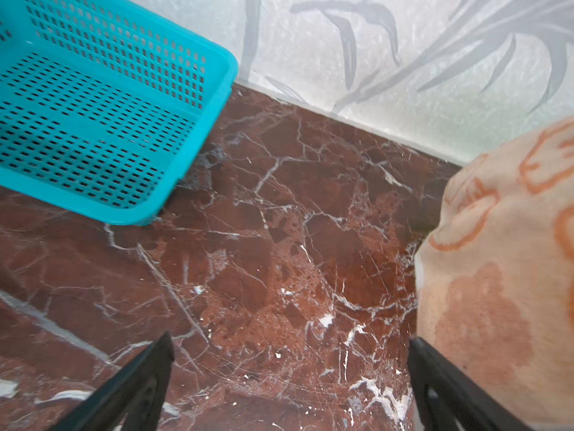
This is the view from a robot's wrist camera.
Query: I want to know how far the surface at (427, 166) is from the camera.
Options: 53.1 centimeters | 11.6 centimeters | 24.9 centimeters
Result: 53.1 centimeters
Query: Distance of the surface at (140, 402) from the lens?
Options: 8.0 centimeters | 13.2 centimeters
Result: 8.0 centimeters
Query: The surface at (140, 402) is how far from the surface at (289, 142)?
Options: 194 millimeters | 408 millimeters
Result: 408 millimeters
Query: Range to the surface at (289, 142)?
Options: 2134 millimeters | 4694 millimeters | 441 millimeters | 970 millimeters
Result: 441 millimeters
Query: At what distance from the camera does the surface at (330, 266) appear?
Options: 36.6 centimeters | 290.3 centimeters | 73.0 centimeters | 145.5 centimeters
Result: 36.6 centimeters
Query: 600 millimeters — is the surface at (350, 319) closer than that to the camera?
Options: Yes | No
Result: Yes
